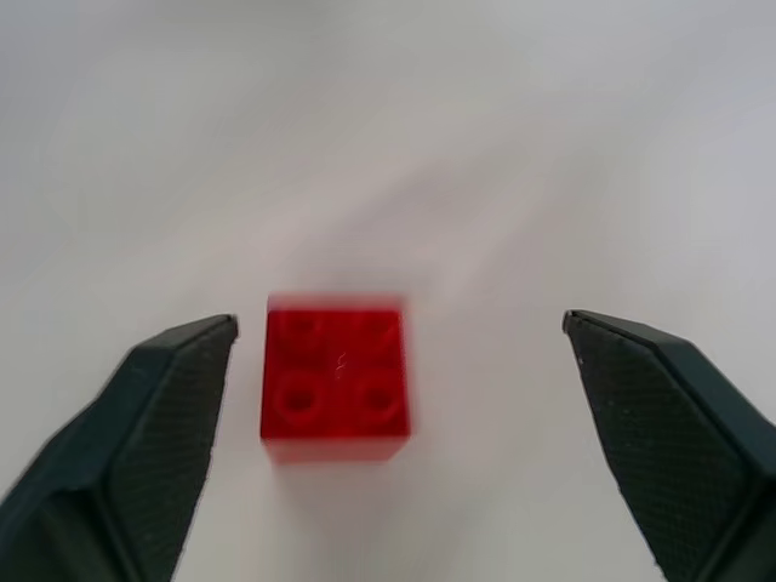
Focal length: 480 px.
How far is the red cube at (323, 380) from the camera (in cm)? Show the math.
Actual span ~ 3.1 cm
Edge pixels: (263, 380), (406, 380)
Apparent span = 406 - 263 = 143 px
Distance = focal length * actual span / apparent span = 480 * 3.1 / 143 = 10.4 cm
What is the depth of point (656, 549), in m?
0.072
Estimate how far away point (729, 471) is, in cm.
5.9
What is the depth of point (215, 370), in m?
0.092
